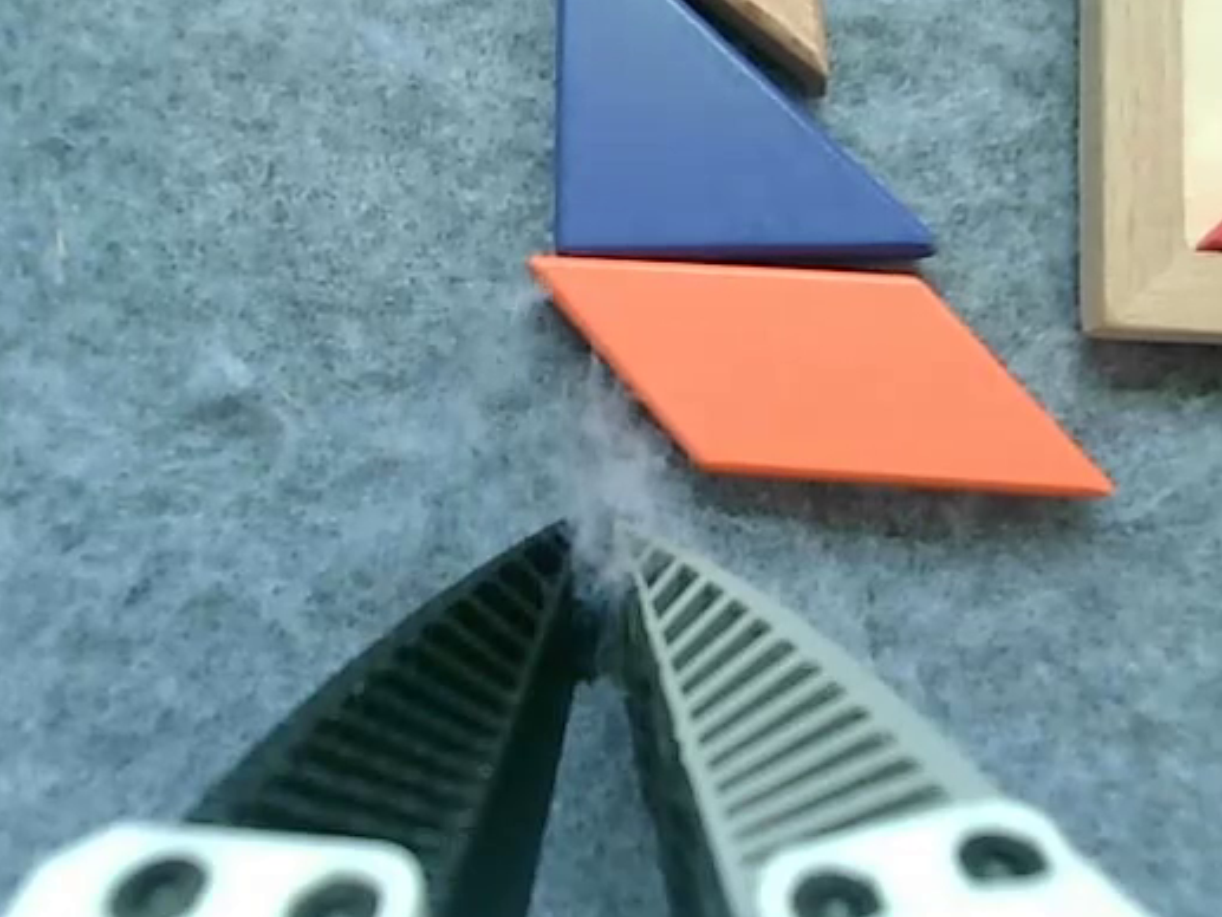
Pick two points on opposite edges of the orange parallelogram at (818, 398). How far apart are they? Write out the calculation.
Real size ≈ 2.5 cm
Edges: (813, 478), (827, 270)
Size in the image = √((827 − 813)² + (478 − 270)²) = 208 px
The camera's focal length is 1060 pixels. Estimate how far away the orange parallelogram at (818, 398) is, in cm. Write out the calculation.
Depth = focal length × real size ÷ size in the image = 1060 × 2.5 ÷ 208 = 12.7 cm
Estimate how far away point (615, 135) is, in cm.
13.1
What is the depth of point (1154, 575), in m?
0.130
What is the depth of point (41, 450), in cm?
13.9
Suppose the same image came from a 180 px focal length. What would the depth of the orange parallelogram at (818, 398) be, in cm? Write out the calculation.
Depth = focal length × real size ÷ size in the image = 180 × 2.5 ÷ 208 = 2.2 cm
